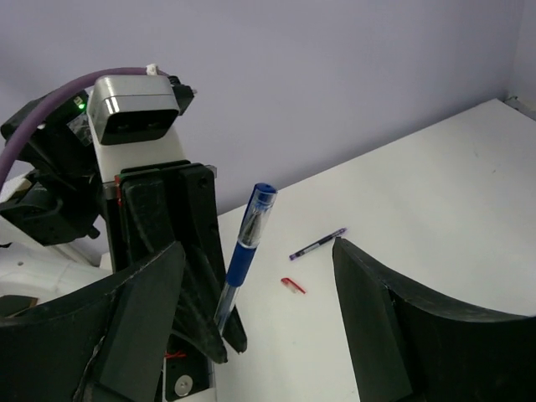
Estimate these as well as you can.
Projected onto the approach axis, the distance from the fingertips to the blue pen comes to 1.1 centimeters.
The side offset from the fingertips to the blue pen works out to 0.3 centimeters right.
